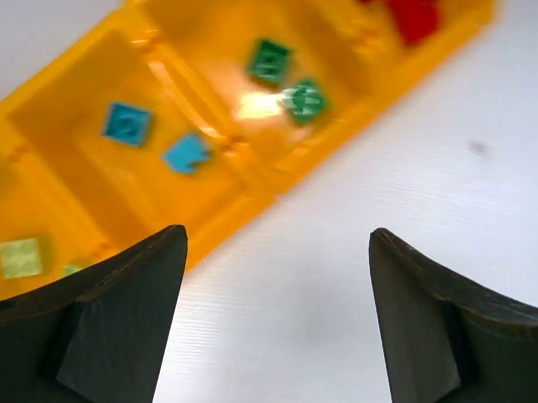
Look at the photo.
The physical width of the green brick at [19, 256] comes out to 3.3 centimeters.
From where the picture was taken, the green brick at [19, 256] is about 32.9 centimeters away.
